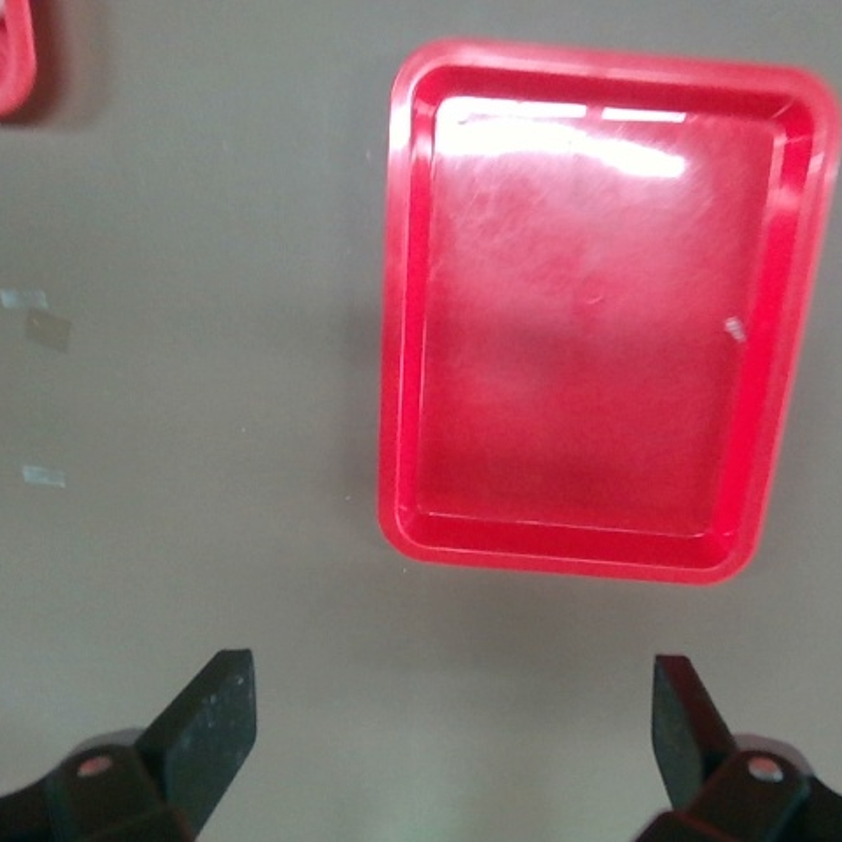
Query: Please say distance from gripper finger tip until the red tray at [609, 214].
Result: approx 34.5 centimeters
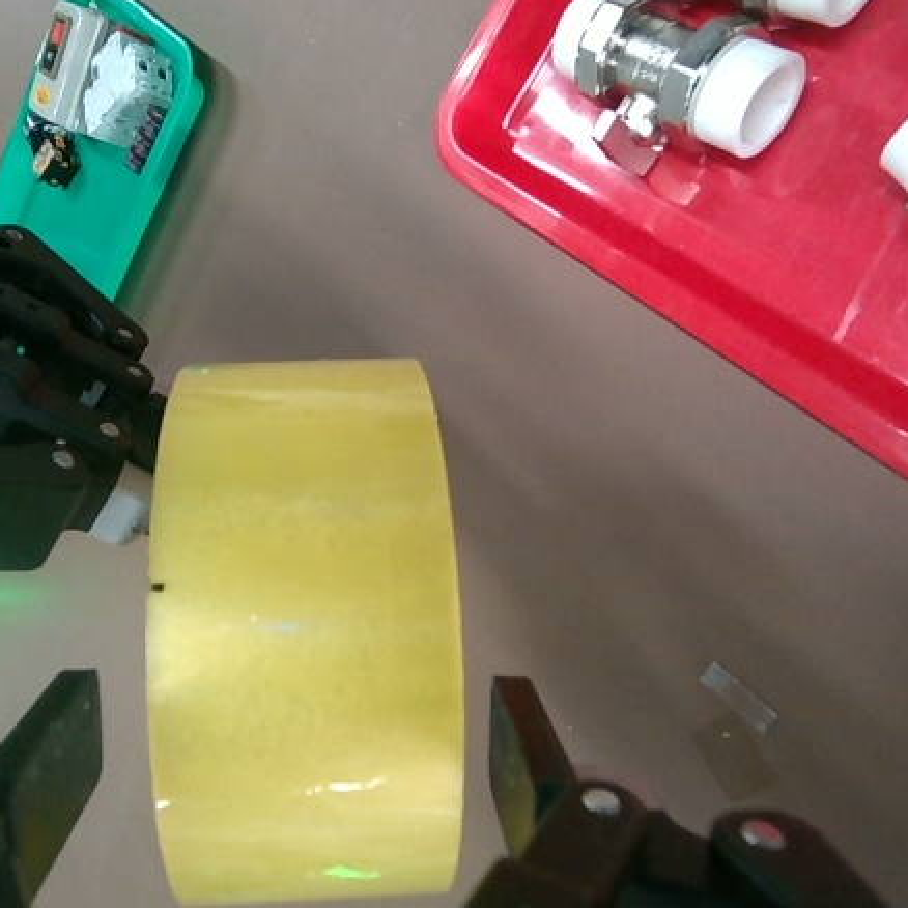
Query: Please say distance from gripper finger tip until the red tray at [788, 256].
Result: approx 28.1 centimeters
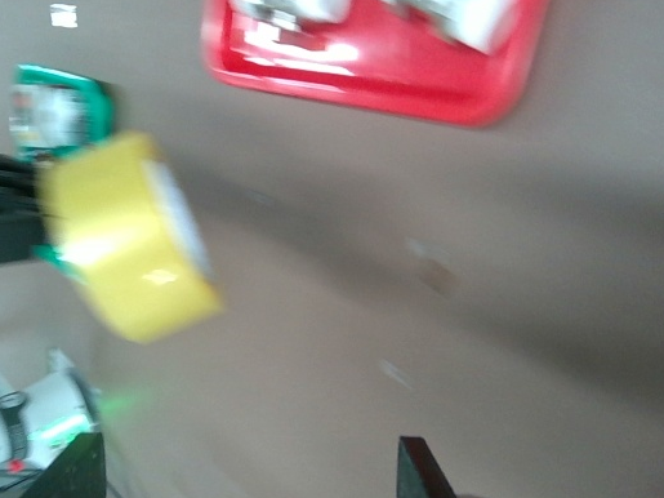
Query: Please say distance from gripper finger tip until the red tray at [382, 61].
Result: approx 37.7 centimeters
